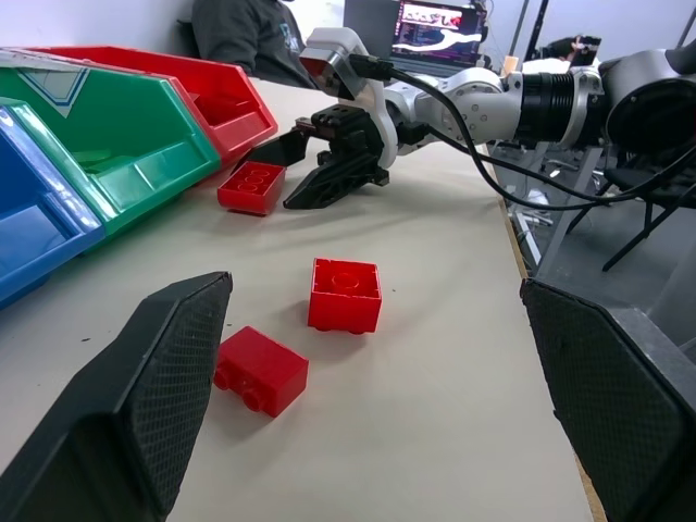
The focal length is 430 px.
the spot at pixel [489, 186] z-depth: 41.5cm
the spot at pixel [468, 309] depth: 23.1cm
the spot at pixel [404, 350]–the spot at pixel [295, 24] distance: 132.7cm
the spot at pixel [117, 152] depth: 31.1cm
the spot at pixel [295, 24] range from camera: 127.3cm
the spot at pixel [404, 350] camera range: 19.8cm
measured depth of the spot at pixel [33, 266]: 16.8cm
